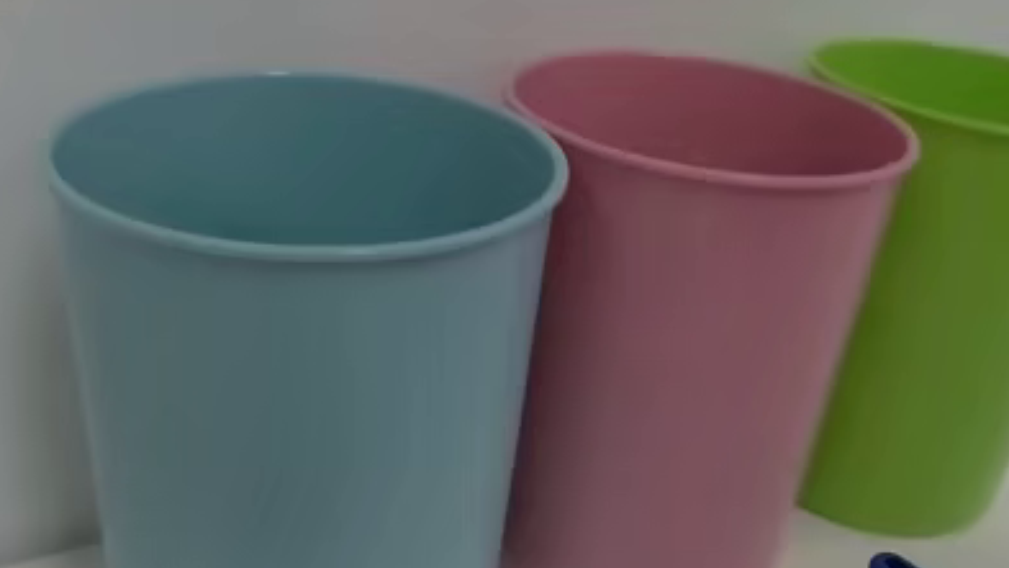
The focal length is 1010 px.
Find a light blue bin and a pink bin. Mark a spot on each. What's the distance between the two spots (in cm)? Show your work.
Light blue bin: pixel (301, 368), depth ≈ 27.6 cm
Pink bin: pixel (704, 278), depth ≈ 35.7 cm
Difference across the image ≈ 13.0 cm
Depth difference = 35.7 - 27.6 = 8.1 cm
Distance = sqrt(difference across the image^2 + depth difference^2) = sqrt(13.0^2 + 8.1^2) = 15.3 cm
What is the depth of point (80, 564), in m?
0.457
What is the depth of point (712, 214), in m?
0.344
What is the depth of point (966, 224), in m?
0.442
